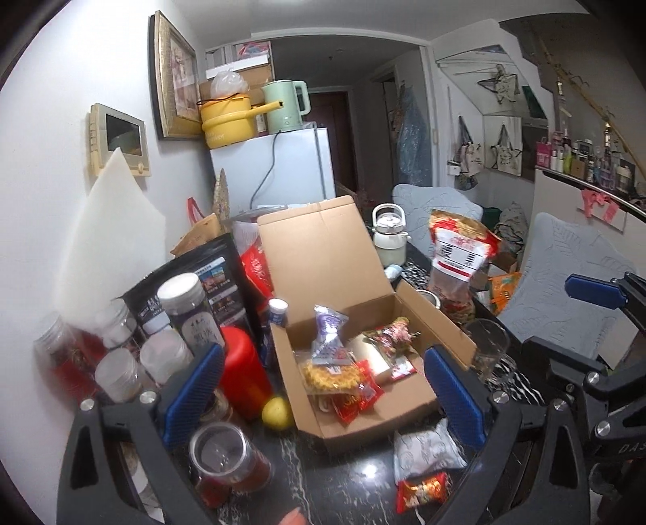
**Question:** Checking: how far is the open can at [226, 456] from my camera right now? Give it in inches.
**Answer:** 9.4

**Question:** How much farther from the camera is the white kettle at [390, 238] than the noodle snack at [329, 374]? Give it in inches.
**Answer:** 13.2

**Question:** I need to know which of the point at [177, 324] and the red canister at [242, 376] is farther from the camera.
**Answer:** red canister at [242, 376]

